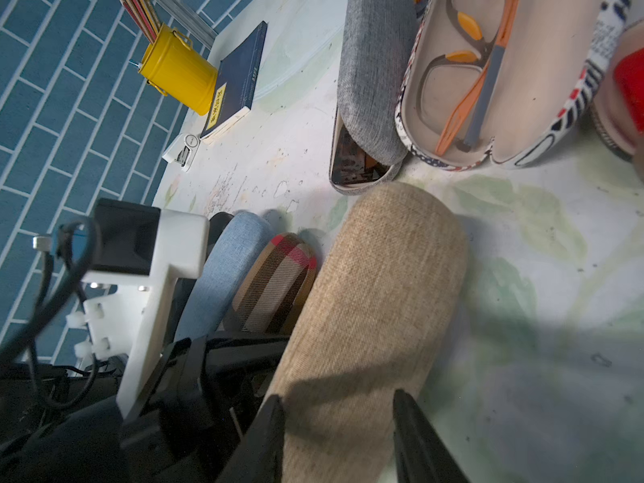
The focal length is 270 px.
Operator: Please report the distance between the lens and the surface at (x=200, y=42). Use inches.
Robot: approximately 30.1 inches
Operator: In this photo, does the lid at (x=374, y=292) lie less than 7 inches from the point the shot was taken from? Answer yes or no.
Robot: yes
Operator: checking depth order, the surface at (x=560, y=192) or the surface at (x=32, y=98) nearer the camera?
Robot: the surface at (x=560, y=192)
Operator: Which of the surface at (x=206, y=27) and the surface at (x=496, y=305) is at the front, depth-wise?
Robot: the surface at (x=496, y=305)
